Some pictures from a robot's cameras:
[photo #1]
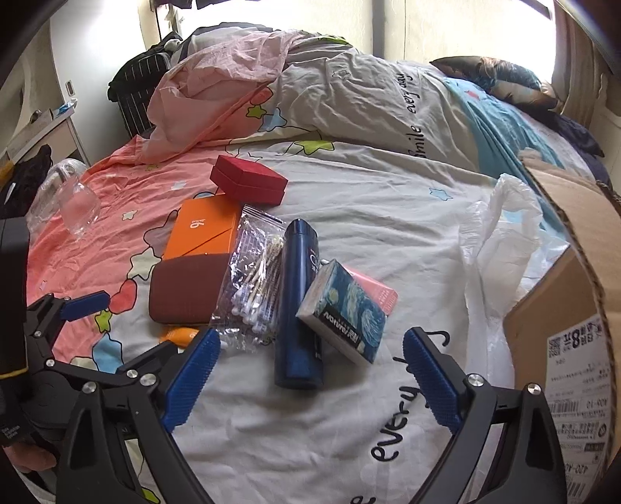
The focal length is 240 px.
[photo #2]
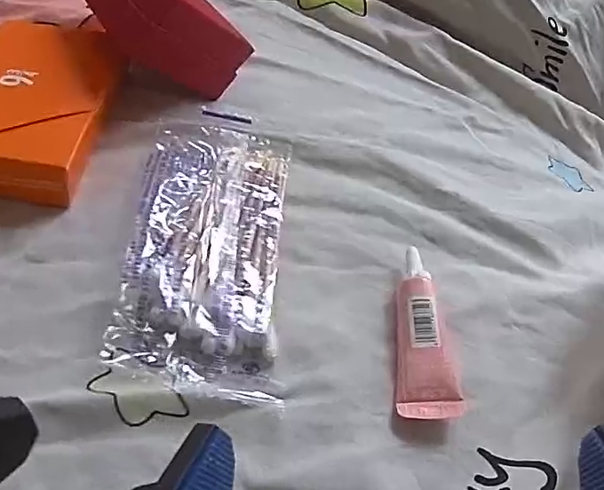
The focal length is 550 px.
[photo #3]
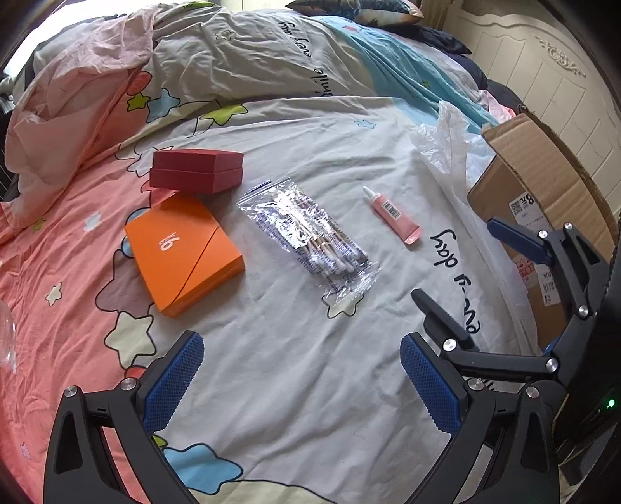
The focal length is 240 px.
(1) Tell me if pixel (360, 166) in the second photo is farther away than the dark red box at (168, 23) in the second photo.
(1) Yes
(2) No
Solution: (1)
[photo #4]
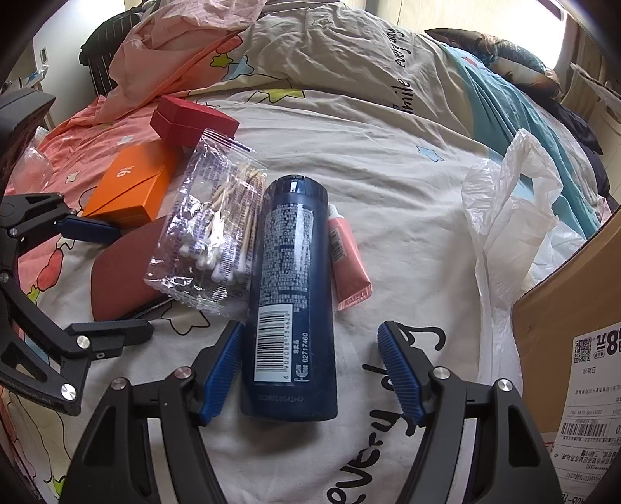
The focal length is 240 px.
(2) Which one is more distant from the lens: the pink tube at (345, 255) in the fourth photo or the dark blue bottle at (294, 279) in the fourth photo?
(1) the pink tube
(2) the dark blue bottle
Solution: (1)
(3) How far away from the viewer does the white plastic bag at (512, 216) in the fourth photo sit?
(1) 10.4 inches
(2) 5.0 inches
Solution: (2)
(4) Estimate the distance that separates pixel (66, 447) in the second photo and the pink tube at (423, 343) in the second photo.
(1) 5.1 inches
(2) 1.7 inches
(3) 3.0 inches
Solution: (1)
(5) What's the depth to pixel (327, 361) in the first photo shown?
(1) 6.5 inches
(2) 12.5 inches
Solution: (1)
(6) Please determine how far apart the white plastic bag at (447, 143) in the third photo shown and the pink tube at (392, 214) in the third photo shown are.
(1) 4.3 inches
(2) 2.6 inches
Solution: (1)
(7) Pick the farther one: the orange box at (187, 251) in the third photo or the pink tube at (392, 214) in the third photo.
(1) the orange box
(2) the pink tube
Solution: (2)
